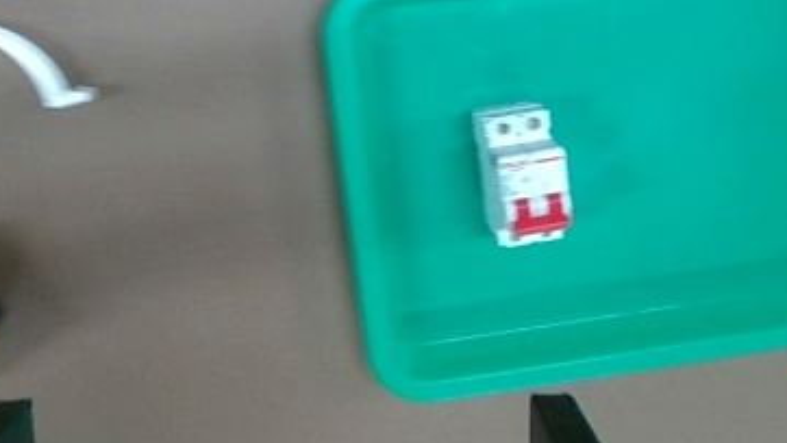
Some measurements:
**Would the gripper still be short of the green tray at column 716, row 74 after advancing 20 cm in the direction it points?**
Yes

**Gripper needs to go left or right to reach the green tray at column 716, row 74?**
I'd say right.

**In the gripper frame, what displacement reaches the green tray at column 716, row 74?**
Move the gripper 24.4 cm to the right, 3.8 cm up and 34.9 cm forward.

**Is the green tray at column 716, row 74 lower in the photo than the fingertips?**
No.

